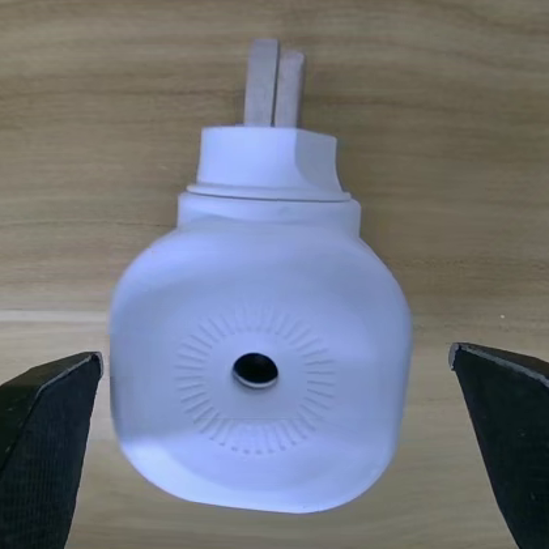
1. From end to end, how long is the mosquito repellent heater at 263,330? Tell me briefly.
Estimated 8.4 cm.
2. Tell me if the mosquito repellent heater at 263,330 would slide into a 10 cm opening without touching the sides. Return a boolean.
true
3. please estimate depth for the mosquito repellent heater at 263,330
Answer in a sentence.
It's 8.5 cm away.
